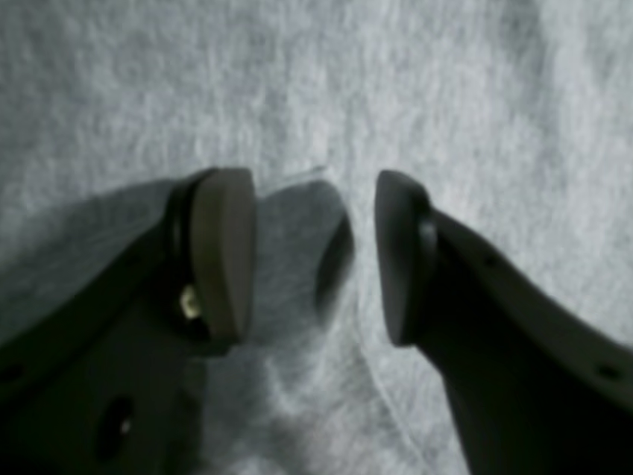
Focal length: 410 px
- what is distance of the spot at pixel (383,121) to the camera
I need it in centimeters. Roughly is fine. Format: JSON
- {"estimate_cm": 13}
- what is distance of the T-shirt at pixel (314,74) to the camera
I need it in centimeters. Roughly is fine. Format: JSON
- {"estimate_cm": 13}
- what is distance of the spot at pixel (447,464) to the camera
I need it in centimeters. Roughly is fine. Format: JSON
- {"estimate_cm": 16}
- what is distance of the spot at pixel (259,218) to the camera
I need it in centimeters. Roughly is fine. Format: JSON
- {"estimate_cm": 13}
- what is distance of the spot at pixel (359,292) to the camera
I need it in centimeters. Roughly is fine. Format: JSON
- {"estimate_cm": 14}
